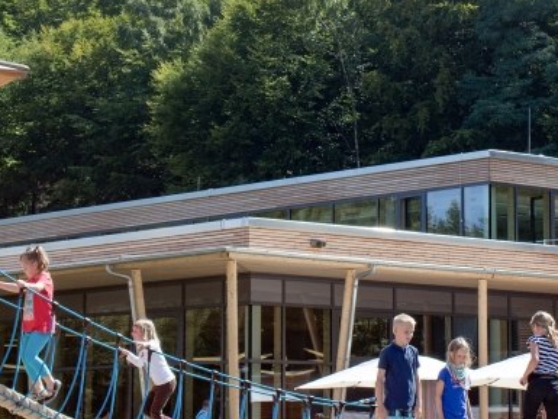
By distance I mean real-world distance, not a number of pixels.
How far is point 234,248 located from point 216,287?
2.67 meters

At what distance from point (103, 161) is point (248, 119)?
19.7 feet

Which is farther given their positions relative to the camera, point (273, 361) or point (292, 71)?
point (292, 71)

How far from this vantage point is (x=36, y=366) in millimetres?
17319

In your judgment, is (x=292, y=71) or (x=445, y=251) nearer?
(x=445, y=251)

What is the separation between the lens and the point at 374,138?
202ft

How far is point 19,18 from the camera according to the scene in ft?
234

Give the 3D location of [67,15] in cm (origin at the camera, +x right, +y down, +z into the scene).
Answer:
(-873, -802, 7269)

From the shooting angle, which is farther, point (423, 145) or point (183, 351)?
point (423, 145)

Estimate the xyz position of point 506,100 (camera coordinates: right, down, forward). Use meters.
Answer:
(7.57, -3.61, 58.11)

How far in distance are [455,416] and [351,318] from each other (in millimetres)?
11982

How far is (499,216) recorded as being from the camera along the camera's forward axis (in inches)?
1461

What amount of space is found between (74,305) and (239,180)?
1054 inches

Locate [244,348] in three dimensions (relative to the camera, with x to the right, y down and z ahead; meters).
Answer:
(-0.59, 2.36, 30.03)

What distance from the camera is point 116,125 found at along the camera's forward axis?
2514 inches

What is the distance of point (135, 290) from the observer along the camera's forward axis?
1156 inches

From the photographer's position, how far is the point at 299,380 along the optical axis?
101 feet

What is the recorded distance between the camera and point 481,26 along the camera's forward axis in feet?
196

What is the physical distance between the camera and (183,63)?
208 feet

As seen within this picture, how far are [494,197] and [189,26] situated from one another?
3224 centimetres

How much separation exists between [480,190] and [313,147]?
2463cm

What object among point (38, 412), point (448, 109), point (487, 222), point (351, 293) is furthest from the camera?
point (448, 109)

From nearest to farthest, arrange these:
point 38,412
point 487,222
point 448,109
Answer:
point 38,412 < point 487,222 < point 448,109
